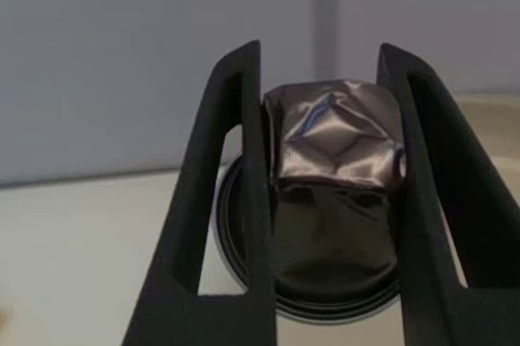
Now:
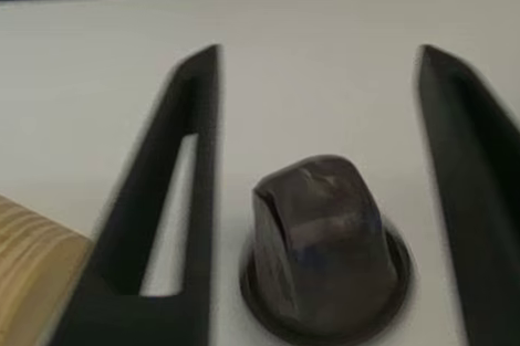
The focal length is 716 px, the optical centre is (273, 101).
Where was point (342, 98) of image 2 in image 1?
[141, 236]
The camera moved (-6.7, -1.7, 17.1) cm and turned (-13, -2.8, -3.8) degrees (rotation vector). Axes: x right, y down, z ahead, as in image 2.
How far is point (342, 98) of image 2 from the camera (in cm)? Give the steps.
Match in image 1: (141, 236)
Lens distortion: small
With the camera's turn undone = (141, 236) rotated by (13, 2.8, 3.8) degrees = (176, 64)
Parallax in x = 176 - 342 = -166 px
Pixels from centre = 176 - 273 = -97 px
Depth = (focal length * move right - pixels from centre * move ahead) / parallax = (716 * (-6.7) - (-97) * 17.1) / (-166) = (-4797.2 - (-1658.7)) / (-166) = -3138.5 / (-166) = 18.9 cm
